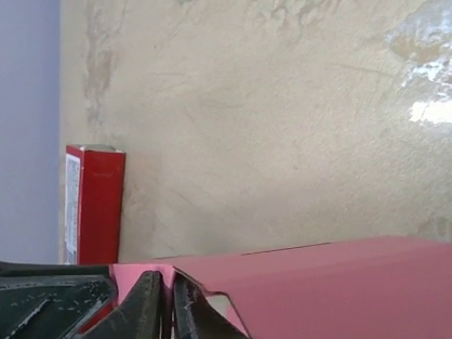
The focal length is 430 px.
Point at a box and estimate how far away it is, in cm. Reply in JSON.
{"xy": [95, 167], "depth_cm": 39.0}
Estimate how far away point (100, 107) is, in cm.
45.4
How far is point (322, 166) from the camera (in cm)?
20.7
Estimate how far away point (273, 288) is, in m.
0.12
